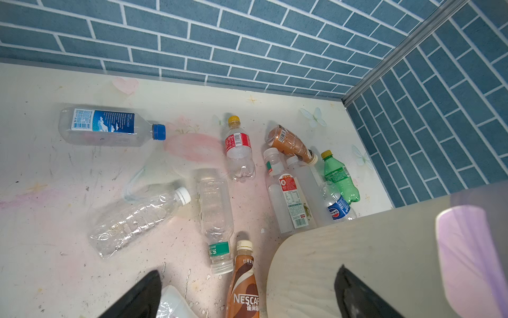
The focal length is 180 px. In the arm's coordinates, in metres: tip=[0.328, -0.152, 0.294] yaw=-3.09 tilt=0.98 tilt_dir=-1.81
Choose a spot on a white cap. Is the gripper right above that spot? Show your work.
White cap: at (182, 192)
Going straight down, the gripper lands at: (185, 271)
Error right in the picture ≈ -0.026 m
Error up in the picture ≈ 0.124 m
Picture right, in the arm's axes = (cos(yaw), sin(yaw)) = (cos(-3.09), sin(-3.09)) = (-0.999, -0.052)
Picture up, in the arm's axes = (-sin(yaw), cos(yaw)) = (0.052, -0.999)
Move = error right * picture right + error up * picture up = -0.026 * (-0.999, -0.052) + 0.124 * (0.052, -0.999) = (0.032, -0.123) m
New position = tip + move = (0.328, -0.152) + (0.032, -0.123) = (0.360, -0.275) m
Length of the move = sqrt(0.032^2 + (-0.123)^2) = 0.127 m
Lined up (within 0.02 m)? 0.127 >= 0.02, so no
